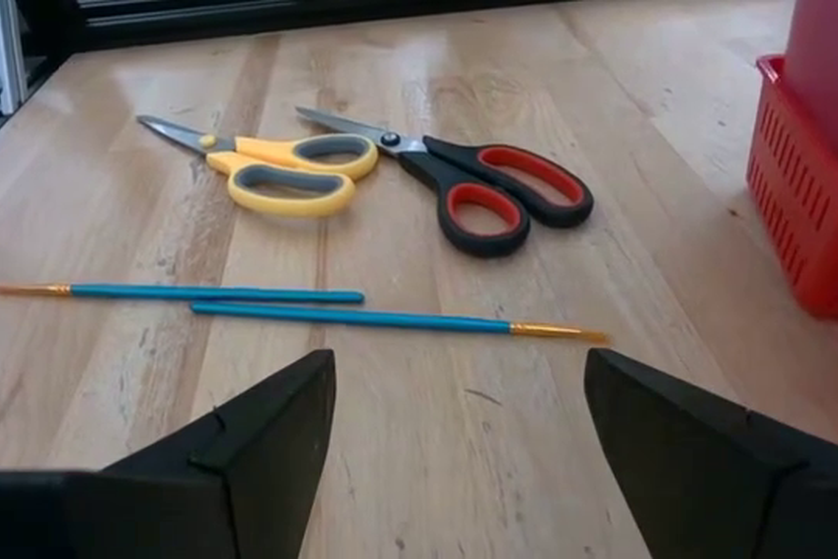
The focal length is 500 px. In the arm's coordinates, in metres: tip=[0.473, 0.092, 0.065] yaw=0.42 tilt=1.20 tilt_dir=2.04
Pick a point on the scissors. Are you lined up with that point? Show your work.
Scissors: at (258, 162)
Spot straight below the gripper: (468, 492)
Error right in the image ~ -0.098 m
Error up in the image ~ 0.173 m
Image right, in the arm's axes = (cos(yaw), sin(yaw)) = (cos(0.42), sin(0.42)) = (0.913, 0.408)
Image up, in the arm's axes = (-sin(yaw), cos(yaw)) = (-0.408, 0.913)
Move = error right * image right + error up * image up = -0.098 * (0.913, 0.408) + 0.173 * (-0.408, 0.913) = (-0.160, 0.118) m
Target = tip + move = (0.473, 0.092) + (-0.160, 0.118) = (0.313, 0.210) m
Length of the move = sqrt((-0.160)**2 + 0.118**2) = 0.199 m
Lined up (within 0.02 m)? 0.199 >= 0.02, so no
